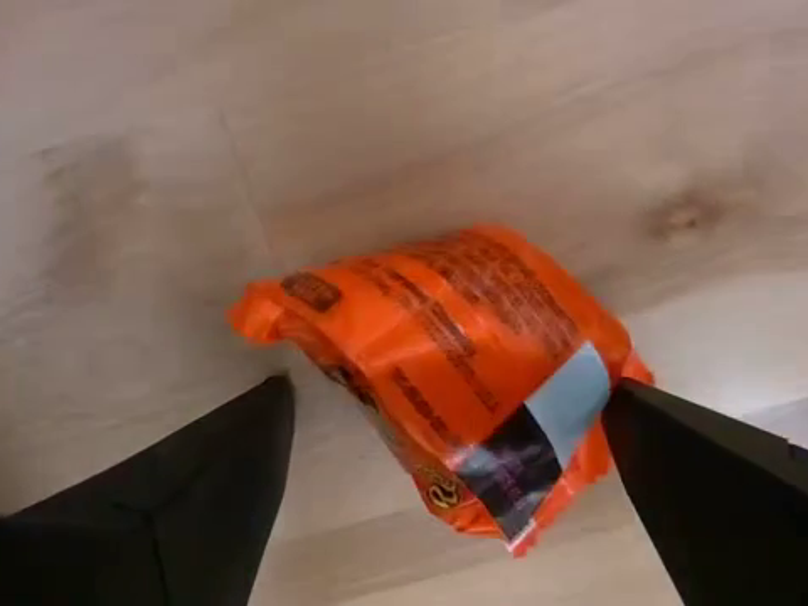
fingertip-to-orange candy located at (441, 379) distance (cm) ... 3
